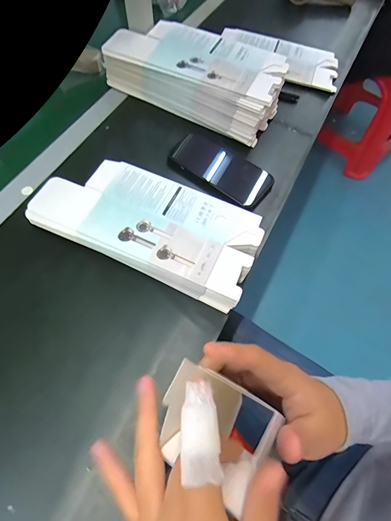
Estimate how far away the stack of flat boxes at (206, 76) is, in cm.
51.9
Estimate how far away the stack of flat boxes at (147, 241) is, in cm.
39.7
